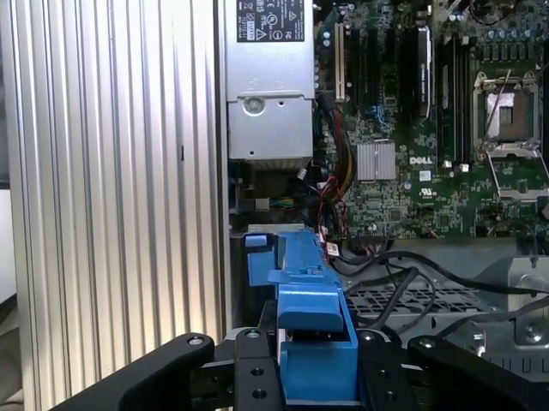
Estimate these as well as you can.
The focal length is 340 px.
Estimate depth: the spot at pixel [184, 267]. (in cm) About 42.6 centimetres.
Tell me the distance from the viewpoint to the spot at pixel [433, 229]. (in cm) About 39.9 centimetres.
Quick one: the spot at pixel [229, 396] or the spot at pixel [73, 329], which is farther out from the camera? The spot at pixel [73, 329].
What is the depth value of the spot at pixel [381, 50], in cm? About 38.9 centimetres.
Straight-line distance, the spot at pixel [229, 396] to the spot at pixel [203, 226], in cm? About 33.0 centimetres.
